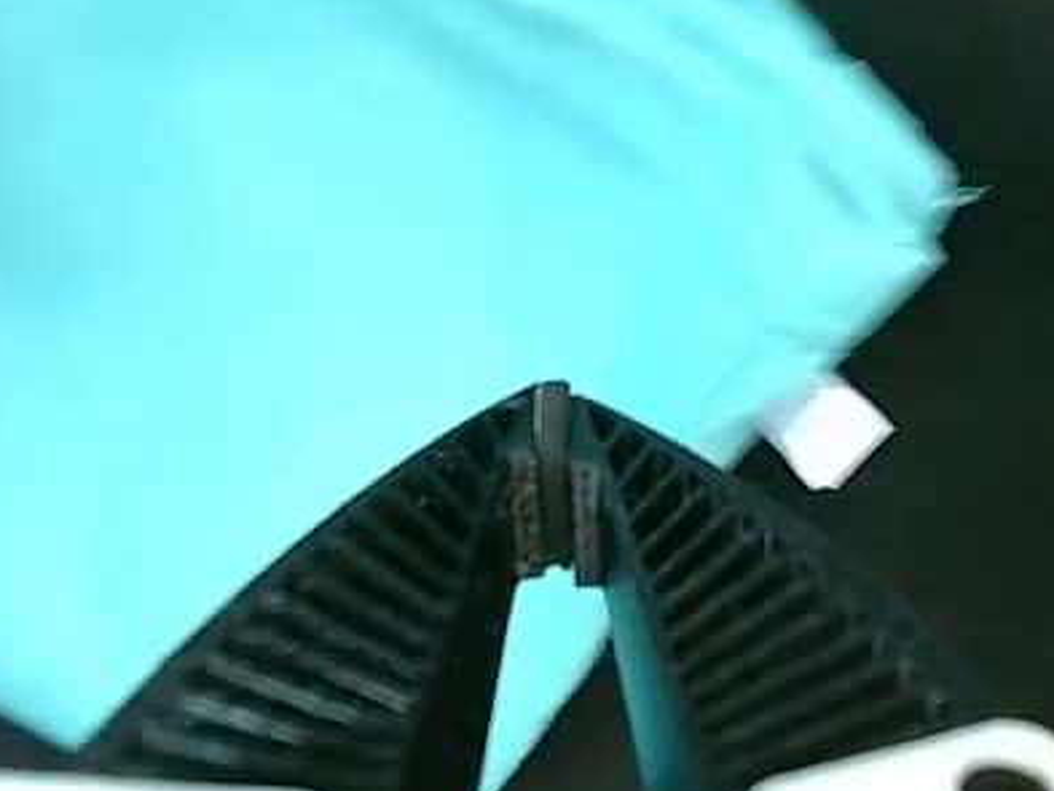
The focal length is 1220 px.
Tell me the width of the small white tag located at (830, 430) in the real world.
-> 17 millimetres.
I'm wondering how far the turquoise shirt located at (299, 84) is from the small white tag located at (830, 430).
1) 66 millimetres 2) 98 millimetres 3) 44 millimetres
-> 2) 98 millimetres
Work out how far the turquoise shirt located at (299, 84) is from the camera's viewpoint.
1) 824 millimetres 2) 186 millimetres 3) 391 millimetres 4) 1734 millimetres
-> 2) 186 millimetres
